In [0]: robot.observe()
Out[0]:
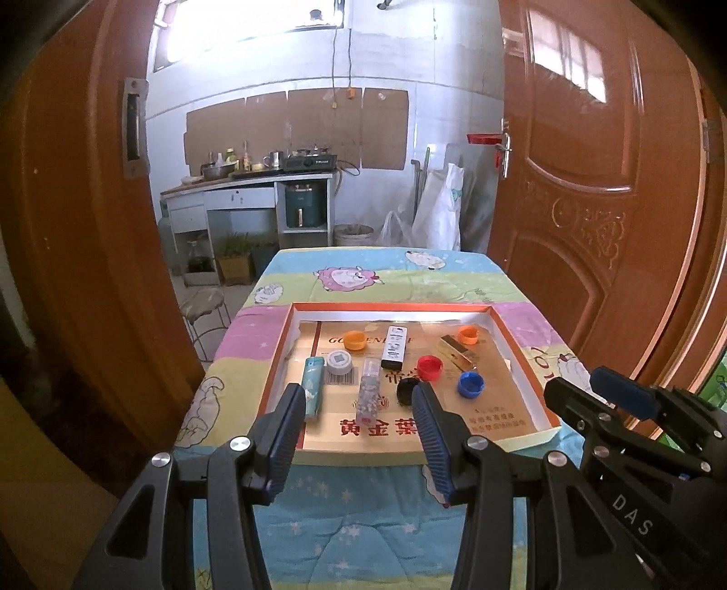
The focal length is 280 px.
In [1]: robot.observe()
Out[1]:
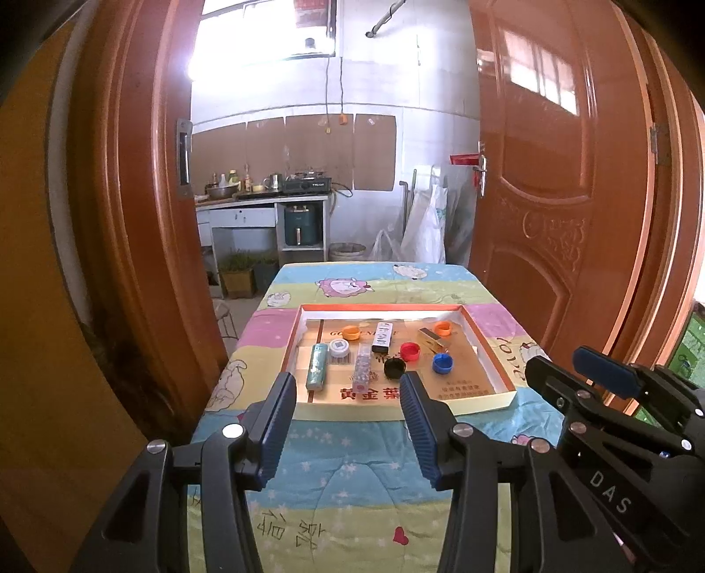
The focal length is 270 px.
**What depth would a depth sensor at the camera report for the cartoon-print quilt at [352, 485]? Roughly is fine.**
It's about 23 centimetres away.

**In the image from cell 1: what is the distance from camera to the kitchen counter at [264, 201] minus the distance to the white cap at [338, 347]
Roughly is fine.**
It's 120 centimetres deeper.

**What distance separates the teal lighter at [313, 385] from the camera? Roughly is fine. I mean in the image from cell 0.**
It's roughly 29 centimetres from the lens.

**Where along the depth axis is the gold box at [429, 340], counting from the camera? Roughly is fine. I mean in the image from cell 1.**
It's 41 centimetres away.

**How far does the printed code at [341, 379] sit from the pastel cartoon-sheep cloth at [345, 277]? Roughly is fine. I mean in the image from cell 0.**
Around 27 centimetres.

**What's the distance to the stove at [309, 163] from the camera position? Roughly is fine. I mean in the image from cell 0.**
Maybe 141 centimetres.

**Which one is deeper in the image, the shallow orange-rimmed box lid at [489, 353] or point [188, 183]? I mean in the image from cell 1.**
I'd go with the shallow orange-rimmed box lid at [489, 353].

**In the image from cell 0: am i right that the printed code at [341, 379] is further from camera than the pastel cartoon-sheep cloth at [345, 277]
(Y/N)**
N

